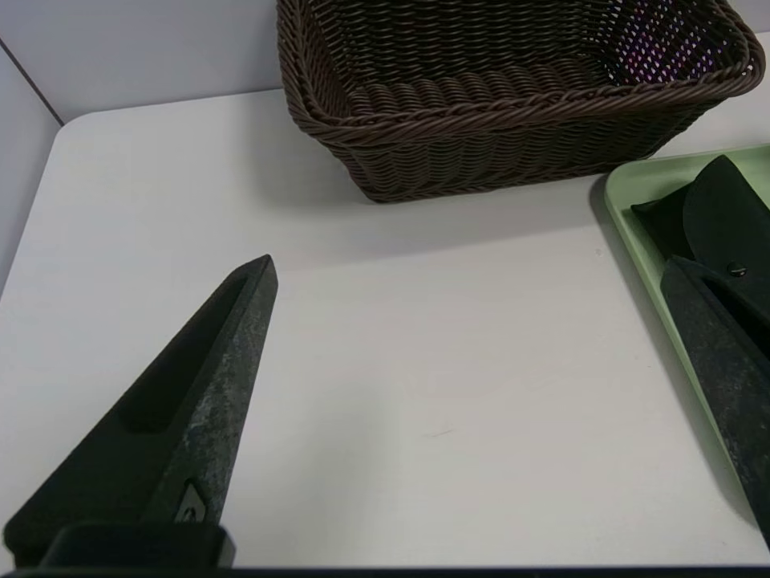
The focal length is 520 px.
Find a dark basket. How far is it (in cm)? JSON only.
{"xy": [508, 105], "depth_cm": 29.6}
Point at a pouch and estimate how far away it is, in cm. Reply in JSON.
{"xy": [764, 264], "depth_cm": 30.4}
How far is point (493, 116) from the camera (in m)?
0.290
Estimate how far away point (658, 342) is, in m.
0.319
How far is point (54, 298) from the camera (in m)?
0.349
